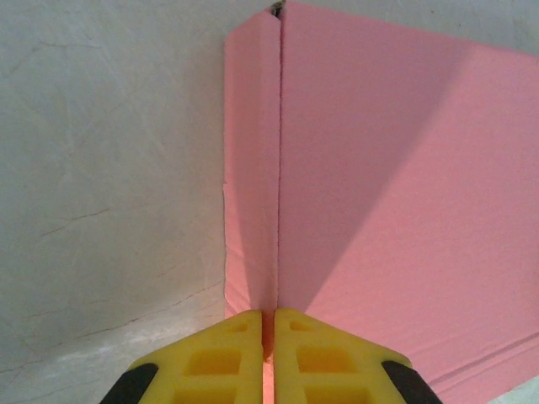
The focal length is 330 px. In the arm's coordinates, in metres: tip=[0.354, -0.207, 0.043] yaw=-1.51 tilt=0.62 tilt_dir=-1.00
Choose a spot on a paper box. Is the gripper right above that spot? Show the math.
Paper box: pixel (396, 194)
Going straight down, the gripper lands at: (234, 300)
Error right in the image ≈ 0.062 m
Error up in the image ≈ 0.032 m
Image right, in the arm's axes = (cos(yaw), sin(yaw)) = (cos(-1.51), sin(-1.51)) = (0.061, -0.998)
Image up, in the arm's axes = (-sin(yaw), cos(yaw)) = (0.998, 0.061)
Move = error right × image right + error up × image up = 0.062 × (0.061, -0.998) + 0.032 × (0.998, 0.061) = (0.036, -0.060) m
Goal = tip + move = (0.354, -0.207) + (0.036, -0.060) = (0.390, -0.267) m
Distance to move = √(0.036² + (-0.060)²) = 0.070 m
Lined up (within 0.02 m)? 0.070 ≥ 0.02, so no
